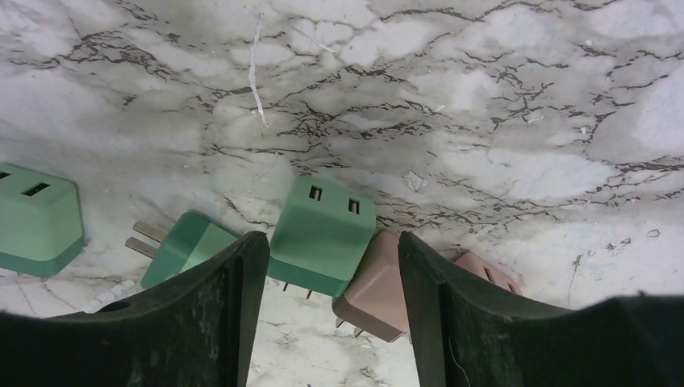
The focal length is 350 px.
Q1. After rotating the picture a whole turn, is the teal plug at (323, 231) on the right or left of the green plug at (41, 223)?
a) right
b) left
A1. a)

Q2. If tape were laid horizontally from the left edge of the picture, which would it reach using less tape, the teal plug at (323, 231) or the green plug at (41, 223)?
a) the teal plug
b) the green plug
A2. b)

